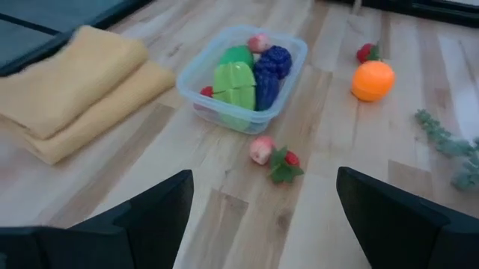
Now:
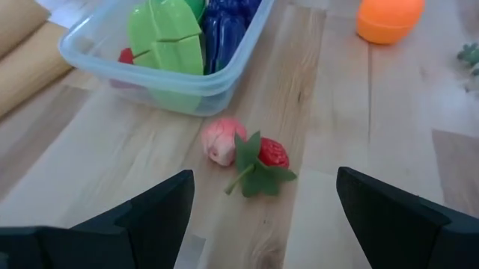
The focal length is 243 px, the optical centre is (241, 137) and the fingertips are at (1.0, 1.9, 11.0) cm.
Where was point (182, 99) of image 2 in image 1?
[239, 122]
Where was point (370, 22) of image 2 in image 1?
[359, 87]
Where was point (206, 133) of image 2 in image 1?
[252, 144]
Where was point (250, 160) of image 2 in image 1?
[279, 161]
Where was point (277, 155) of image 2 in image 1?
[294, 160]
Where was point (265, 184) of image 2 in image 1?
[286, 176]
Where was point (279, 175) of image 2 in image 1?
[294, 171]
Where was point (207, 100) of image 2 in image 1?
[253, 125]
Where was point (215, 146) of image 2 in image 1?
[258, 152]
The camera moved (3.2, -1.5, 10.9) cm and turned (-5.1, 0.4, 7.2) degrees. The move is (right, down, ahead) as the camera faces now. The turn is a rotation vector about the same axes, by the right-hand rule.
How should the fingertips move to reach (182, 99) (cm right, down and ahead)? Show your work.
Match in image 1: (239, 122)
Lens distortion: small
With the camera's turn undone = (239, 122) rotated by (5.1, -0.4, -7.2) degrees = (234, 101)
Disparity in x = 234 - 182 = 52 px
Pixels from centre = 234 - 241 = -7 px
Depth = (focal length * move right - pixels from centre * move ahead) / disparity = (243 * 3.2 - (-7) * 10.9) / 52 = (777.6 - (-76.3)) / 52 = 853.9 / 52 = 16.4 cm
Right of the camera = (x - centre x) * depth / focal length = (182 - 241) * 16.4 / 243 = -4.0 cm
Down from the camera = (y - centre y) * depth / focal length = (99 - 137) * 16.4 / 243 = -2.6 cm
From the fingertips = (right, down, depth) - fingertips = (-4.0, -2.6, 16.4) - (1.0, 1.9, 11.0) = (-5.0, -4.5, 5.4) cm
Between the fingers? no
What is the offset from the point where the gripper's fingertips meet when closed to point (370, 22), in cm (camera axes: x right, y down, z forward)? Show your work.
Match in image 1: (359, 87)
Lens distortion: small
With the camera's turn undone = (359, 87) rotated by (5.1, -0.4, -7.2) degrees = (351, 49)
Disparity in y = 49 - 22 = 27 px
Pixels from centre = 49 - 137 = -88 px
Depth = (focal length * move down - pixels from centre * move ahead) / disparity = (243 * (-1.5) - (-88) * 10.9) / 27 = (-364.5 - (-959.2)) / 27 = 594.7 / 27 = 22.0 cm
Right of the camera = (x - centre x) * depth / focal length = (370 - 241) * 22.0 / 243 = 11.7 cm
Down from the camera = (y - centre y) * depth / focal length = (22 - 137) * 22.0 / 243 = -10.4 cm
From the fingertips = (right, down, depth) - fingertips = (11.7, -10.4, 22.0) - (1.0, 1.9, 11.0) = (10.7, -12.3, 11.0) cm
Between the fingers? no
